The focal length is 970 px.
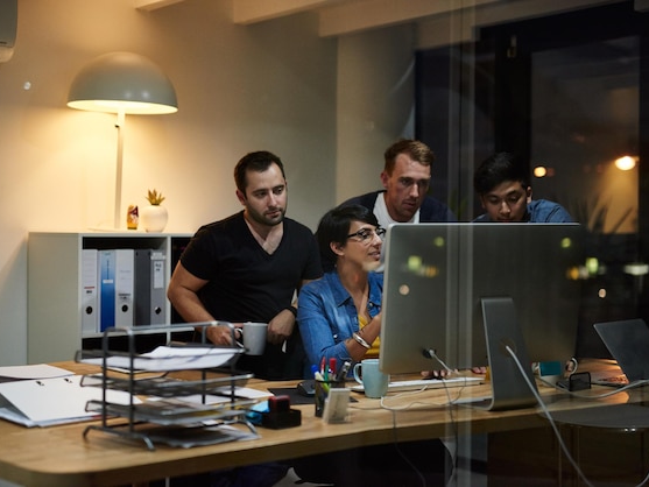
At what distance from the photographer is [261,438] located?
6.13 ft

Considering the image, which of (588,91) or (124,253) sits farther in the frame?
(124,253)

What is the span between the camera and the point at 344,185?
4.86 metres

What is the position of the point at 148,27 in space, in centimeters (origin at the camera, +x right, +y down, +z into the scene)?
(-81, -99, 444)

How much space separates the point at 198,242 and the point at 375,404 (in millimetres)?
1329

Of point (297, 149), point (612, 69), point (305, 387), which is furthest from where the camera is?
point (297, 149)

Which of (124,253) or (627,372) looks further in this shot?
(124,253)

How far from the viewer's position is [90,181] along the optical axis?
421cm

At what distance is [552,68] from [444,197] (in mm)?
519

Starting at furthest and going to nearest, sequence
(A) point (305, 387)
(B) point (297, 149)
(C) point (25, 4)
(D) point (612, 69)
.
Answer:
(B) point (297, 149), (C) point (25, 4), (A) point (305, 387), (D) point (612, 69)

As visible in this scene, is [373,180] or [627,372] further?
[373,180]

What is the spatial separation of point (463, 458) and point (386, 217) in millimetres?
986

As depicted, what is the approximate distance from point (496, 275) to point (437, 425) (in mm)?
358

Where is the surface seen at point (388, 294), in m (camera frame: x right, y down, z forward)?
(0.14, 0.11, 2.15)

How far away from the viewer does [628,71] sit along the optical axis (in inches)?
71.8

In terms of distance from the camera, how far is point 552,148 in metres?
1.89

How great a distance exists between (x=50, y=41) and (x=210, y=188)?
102 centimetres

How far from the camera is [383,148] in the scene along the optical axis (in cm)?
445

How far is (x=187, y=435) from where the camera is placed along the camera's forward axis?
5.96ft

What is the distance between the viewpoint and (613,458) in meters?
1.90

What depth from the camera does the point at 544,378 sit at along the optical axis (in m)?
2.04

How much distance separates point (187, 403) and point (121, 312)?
2.26 meters

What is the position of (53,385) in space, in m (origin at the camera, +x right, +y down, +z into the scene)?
(-0.63, 0.33, 2.26)
